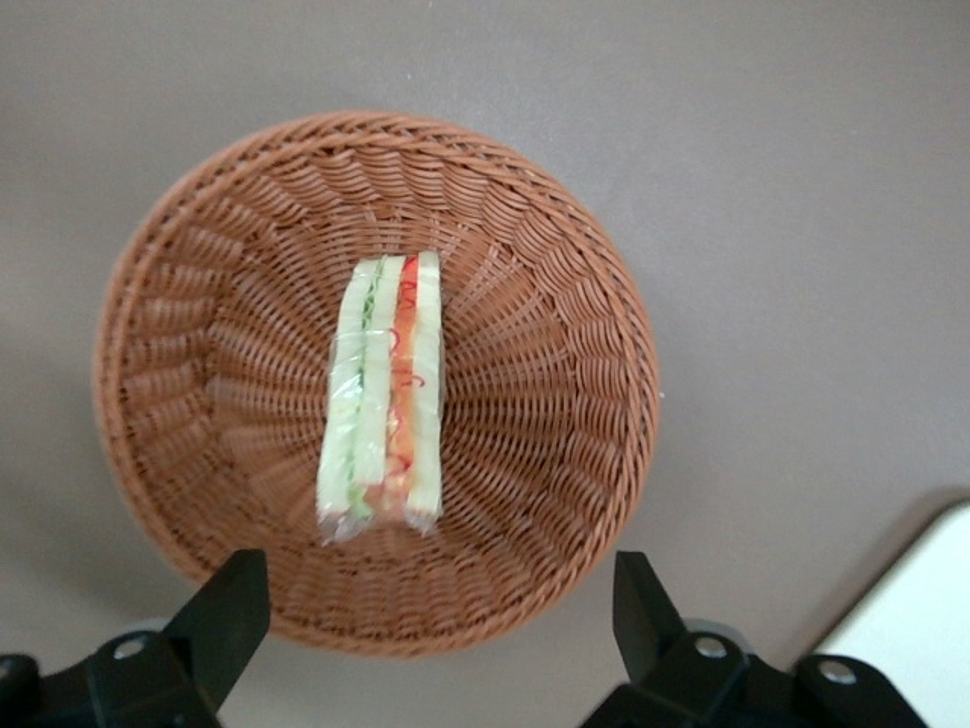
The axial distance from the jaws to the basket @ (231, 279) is 7.3in.
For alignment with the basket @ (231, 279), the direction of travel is left.
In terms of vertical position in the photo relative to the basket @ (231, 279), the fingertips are further down.
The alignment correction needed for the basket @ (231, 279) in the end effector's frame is 5.3in to the left and 3.0in up.
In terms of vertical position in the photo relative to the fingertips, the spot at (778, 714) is further down.
